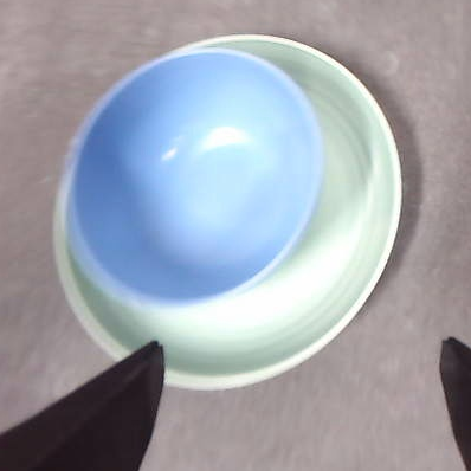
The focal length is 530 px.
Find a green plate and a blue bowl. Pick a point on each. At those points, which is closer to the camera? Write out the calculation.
Green plate: at (238, 340), depth: about 30.0 cm
Blue bowl: at (199, 156), depth: about 33.7 cm
Comparison: 30.0 < 33.7
Closer: green plate
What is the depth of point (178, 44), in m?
0.363
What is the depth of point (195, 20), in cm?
36.5
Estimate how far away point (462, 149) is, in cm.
30.3
